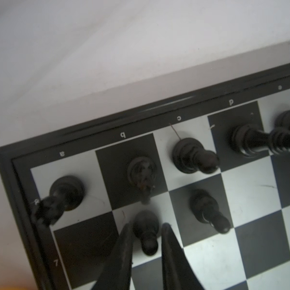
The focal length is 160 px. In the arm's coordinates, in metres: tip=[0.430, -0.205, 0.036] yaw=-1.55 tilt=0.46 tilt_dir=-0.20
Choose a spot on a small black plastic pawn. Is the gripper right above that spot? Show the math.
Small black plastic pawn: at (146, 233)
Where the gripper would land: (146, 235)
Error right in the image ≈ -0.002 m
Error up in the image ≈ 0.005 m
Image right, in the arm's axes = (cos(yaw), sin(yaw)) = (cos(-1.55), sin(-1.55)) = (0.021, -1.000)
Image up, in the arm's axes = (-sin(yaw), cos(yaw)) = (1.000, 0.021)
Move = error right × image right + error up × image up = -0.002 × (0.021, -1.000) + 0.005 × (1.000, 0.021) = (0.005, 0.002) m
Target = tip + move = (0.430, -0.205) + (0.005, 0.002) = (0.435, -0.203) m
Distance to move = √(0.005² + 0.002²) = 0.005 m
Lined up (within 0.02 m)? 0.005 < 0.02, so yes
